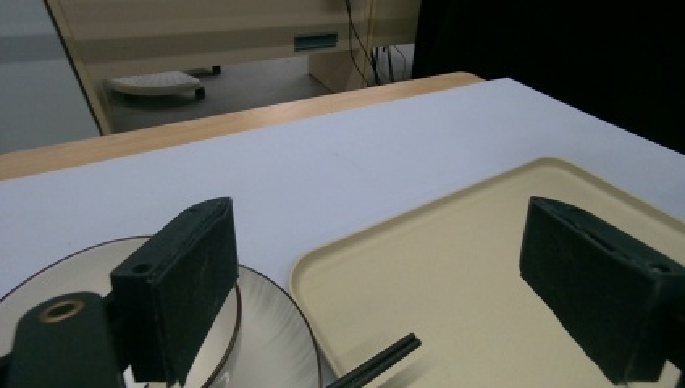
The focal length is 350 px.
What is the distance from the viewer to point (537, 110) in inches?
22.30

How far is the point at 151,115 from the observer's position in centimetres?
157.3

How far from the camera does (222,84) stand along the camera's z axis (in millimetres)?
1870

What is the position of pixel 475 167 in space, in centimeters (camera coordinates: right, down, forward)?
(16.0, -3.2, 42.1)

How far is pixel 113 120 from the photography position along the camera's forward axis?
1.515 metres

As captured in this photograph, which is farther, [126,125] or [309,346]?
[126,125]

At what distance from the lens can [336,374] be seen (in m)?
0.211

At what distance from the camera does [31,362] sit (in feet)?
0.159

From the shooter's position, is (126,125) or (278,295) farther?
(126,125)

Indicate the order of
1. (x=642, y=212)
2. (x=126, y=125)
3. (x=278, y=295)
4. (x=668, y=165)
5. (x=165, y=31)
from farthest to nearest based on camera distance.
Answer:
(x=126, y=125) > (x=165, y=31) > (x=668, y=165) > (x=642, y=212) > (x=278, y=295)

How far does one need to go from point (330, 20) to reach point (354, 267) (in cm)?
138.4

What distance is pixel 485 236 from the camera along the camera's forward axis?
0.328 meters

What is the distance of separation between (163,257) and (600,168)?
1.704 ft

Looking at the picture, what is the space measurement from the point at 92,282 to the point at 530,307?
0.296 m

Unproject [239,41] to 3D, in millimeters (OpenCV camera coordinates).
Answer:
(-384, -571, 1303)

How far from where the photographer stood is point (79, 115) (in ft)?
3.857

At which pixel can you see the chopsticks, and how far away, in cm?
(377, 364), 19.4 cm

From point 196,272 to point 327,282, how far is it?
0.687 feet
